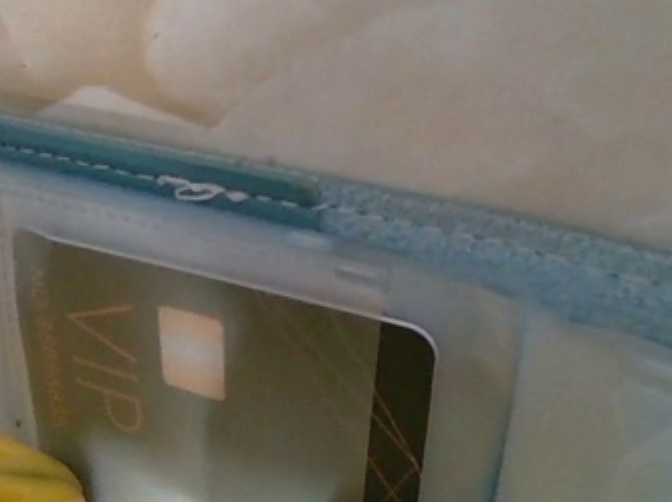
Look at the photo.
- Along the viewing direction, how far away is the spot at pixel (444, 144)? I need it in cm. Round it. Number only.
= 8
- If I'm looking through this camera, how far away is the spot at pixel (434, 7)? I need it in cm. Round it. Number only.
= 7
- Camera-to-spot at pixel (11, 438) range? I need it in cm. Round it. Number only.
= 11
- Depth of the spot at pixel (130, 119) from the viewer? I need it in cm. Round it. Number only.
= 9
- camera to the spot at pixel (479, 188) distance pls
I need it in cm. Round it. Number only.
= 8
